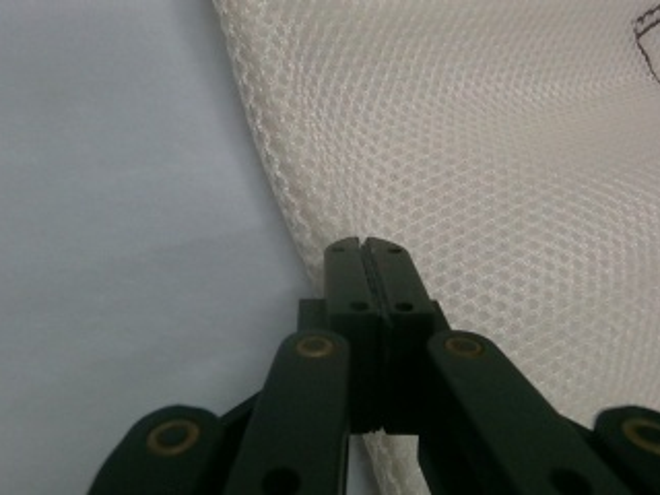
Tell me the distance from the camera to the surface at <496, 100>.
A) 0.166 m B) 0.324 m
=> A) 0.166 m
What's the distance to the surface at <124, 166> from the camera position?
A) 0.210 m B) 0.111 m
=> B) 0.111 m
Depth to the surface at <89, 380>, please.
A) 0.209 m B) 0.099 m
=> B) 0.099 m
The surface at <386, 273> — depth?
A) 0.150 m B) 0.031 m C) 0.053 m D) 0.089 m
=> D) 0.089 m
Can you tell how far the surface at <75, 44> is from the camera?
A) 0.433 m B) 0.222 m C) 0.846 m D) 0.113 m
=> D) 0.113 m
